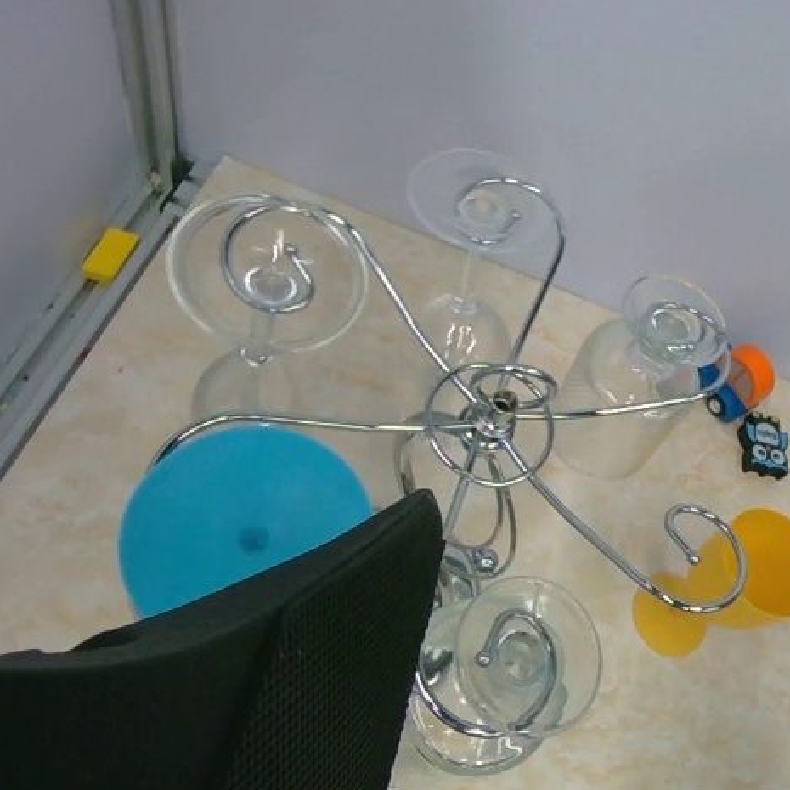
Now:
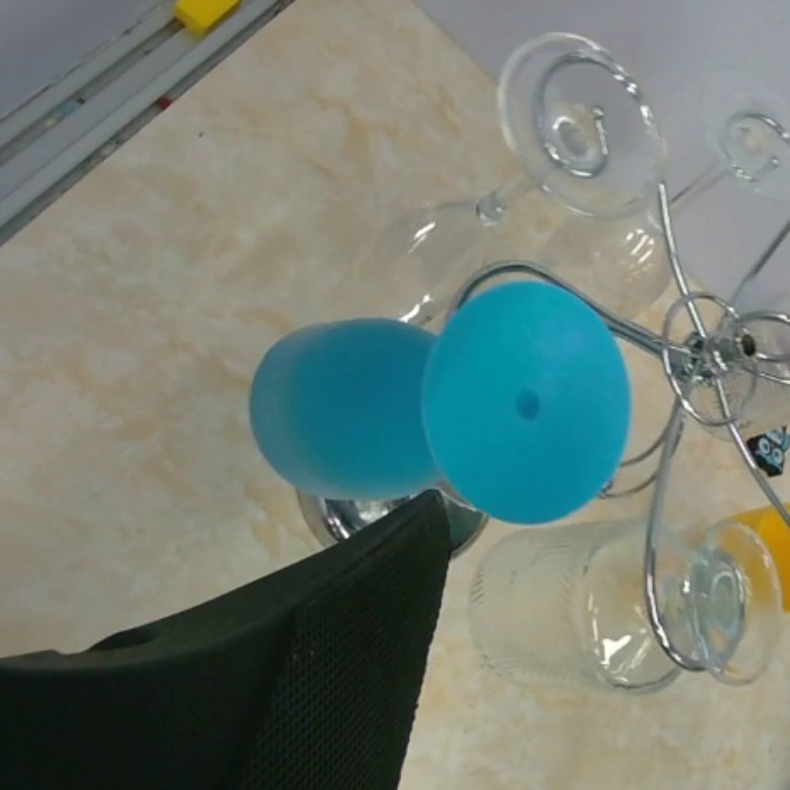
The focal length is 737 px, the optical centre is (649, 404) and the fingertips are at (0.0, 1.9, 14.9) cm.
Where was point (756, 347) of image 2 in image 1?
[517, 399]
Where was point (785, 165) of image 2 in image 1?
[531, 213]
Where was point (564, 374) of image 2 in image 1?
[283, 502]
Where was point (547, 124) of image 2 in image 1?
[240, 281]
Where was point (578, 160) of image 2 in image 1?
[283, 299]
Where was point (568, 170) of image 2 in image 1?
[278, 310]
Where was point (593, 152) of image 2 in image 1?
[298, 285]
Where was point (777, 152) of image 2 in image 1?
[516, 205]
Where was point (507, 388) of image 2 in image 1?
[224, 530]
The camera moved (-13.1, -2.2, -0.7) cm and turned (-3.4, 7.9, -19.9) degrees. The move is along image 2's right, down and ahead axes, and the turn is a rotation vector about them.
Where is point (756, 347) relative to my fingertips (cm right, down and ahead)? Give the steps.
Match in image 1: (517, 399)
Lens distortion: small
Corrected for the turn = (517, 399) rotated by (3.4, -7.9, 19.9) degrees = (428, 291)
Parallax in x = 428 − 756 = -328 px
Pixels from centre = 428 − 649 = -221 px
Depth = (focal length × move right − pixels from centre × move ahead) / parallax = (737 × (-13.1) − (-221) × (-0.7)) / (-328) = (-9654.7 − 154.7) / (-328) = -9809.4 / (-328) = 29.9 cm
Right of the camera = (x − centre x) × depth / focal length = (756 − 649) × 29.9 / 737 = 4.3 cm
Down from the camera = (y − centre y) × depth / focal length = (347 − 404) × 29.9 / 737 = -2.3 cm
Offset = (right, down, depth) − fingertips = (4.3, -2.3, 29.9) − (0.0, 1.9, 14.9) = (4.3, -4.2, 15.0) cm
Between the fingers? no
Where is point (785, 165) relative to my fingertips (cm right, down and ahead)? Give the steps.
Match in image 1: (531, 213)
Lens distortion: small
Corrected for the turn = (531, 213) rotated by (3.4, -7.9, 19.9) degrees = (507, 112)
Parallax in x = 507 − 785 = -278 px
Pixels from centre = 507 − 649 = -142 px
Depth = (focal length × move right − pixels from centre × move ahead) / parallax = (737 × (-13.1) − (-142) × (-0.7)) / (-278) = (-9654.7 − 99.4) / (-278) = -9754.1 / (-278) = 35.1 cm
Right of the camera = (x − centre x) × depth / focal length = (785 − 649) × 35.1 / 737 = 6.5 cm
Down from the camera = (y − centre y) × depth / focal length = (165 − 404) × 35.1 / 737 = -11.4 cm
Offset = (right, down, depth) − fingertips = (6.5, -11.4, 35.1) − (0.0, 1.9, 14.9) = (6.5, -13.3, 20.2) cm
Between the fingers? no
